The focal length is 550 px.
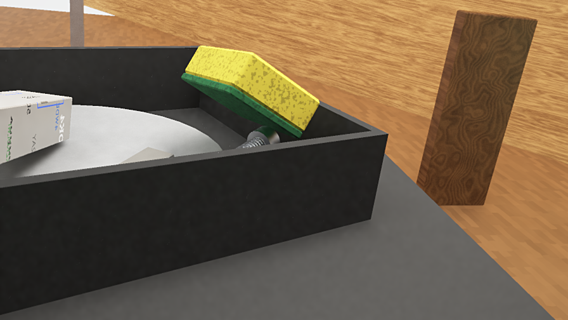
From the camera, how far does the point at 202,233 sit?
35.4 centimetres

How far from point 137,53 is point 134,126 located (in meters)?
0.098

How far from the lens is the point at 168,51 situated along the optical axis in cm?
60.8

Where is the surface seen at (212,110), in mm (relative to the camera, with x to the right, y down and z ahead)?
(-83, -57, 632)

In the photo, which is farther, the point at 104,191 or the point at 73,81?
the point at 73,81

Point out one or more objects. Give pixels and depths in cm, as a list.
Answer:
- sponge (251,89): 39.2 cm

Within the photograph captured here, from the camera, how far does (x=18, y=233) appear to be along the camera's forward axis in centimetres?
28.3

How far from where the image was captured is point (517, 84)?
1.816 m

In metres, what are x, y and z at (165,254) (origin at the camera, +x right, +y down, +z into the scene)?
(-0.074, 0.059, 0.343)

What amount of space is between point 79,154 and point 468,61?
1.503 m

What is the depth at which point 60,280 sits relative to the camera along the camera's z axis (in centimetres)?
30.8

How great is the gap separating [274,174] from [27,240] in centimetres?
15.6

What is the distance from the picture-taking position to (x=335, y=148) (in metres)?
0.395

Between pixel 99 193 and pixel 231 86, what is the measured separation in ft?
0.420

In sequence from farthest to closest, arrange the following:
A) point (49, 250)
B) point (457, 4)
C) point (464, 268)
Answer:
point (457, 4), point (464, 268), point (49, 250)

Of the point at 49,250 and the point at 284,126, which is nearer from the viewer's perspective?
the point at 49,250

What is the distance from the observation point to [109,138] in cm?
51.8

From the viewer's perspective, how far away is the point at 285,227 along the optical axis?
15.61 inches
